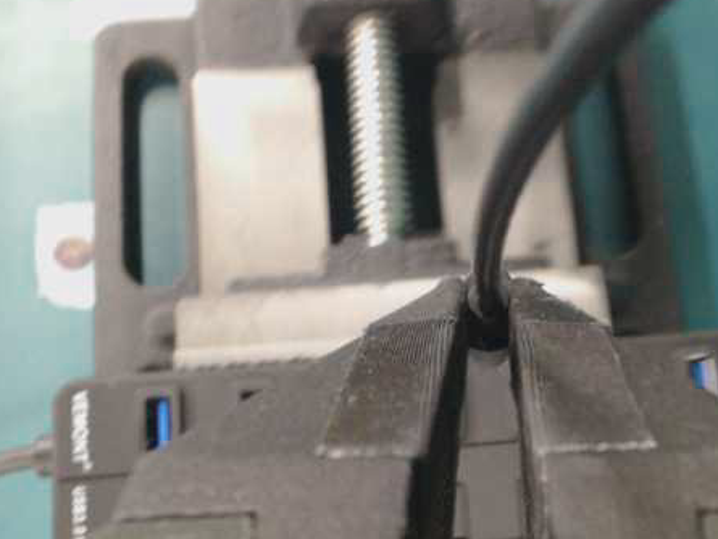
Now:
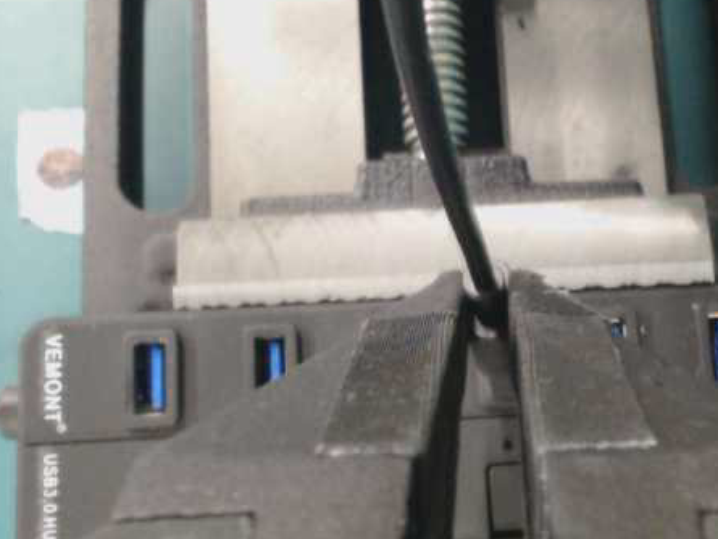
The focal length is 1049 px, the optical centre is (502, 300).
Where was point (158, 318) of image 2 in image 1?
[163, 377]
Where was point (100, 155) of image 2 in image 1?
[107, 242]
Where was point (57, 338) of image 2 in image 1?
[83, 394]
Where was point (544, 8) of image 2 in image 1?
[473, 115]
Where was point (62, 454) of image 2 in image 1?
[88, 486]
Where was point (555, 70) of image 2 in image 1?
[483, 165]
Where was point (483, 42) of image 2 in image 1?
[423, 146]
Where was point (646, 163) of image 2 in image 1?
[559, 240]
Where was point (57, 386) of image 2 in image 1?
[84, 432]
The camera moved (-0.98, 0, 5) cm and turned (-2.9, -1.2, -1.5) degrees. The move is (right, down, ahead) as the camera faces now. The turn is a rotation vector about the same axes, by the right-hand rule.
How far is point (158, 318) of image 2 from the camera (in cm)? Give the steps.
In image 1: (163, 377)
Lens distortion: small
With the camera's turn undone = (163, 377) rotated by (2.9, 1.2, 1.5) degrees = (187, 315)
Shift in x = 187 - 158 = 29 px
Pixels from centre = 187 - 502 = -315 px
Depth = (focal length * move right - pixels from centre * move ahead) / shift = (1049 * (-0.98) - (-315) * 5) / 29 = (-1028.02 - (-1575)) / 29 = 546.98 / 29 = 18.9 cm
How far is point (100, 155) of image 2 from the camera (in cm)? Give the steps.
In image 1: (107, 242)
Lens distortion: small
With the camera's turn undone = (107, 242) rotated by (2.9, 1.2, 1.5) degrees = (133, 179)
Shift in x = 133 - 100 = 33 px
Pixels from centre = 133 - 502 = -369 px
Depth = (focal length * move right - pixels from centre * move ahead) / shift = (1049 * (-0.98) - (-369) * 5) / 33 = (-1028.02 - (-1845)) / 33 = 816.98 / 33 = 24.8 cm
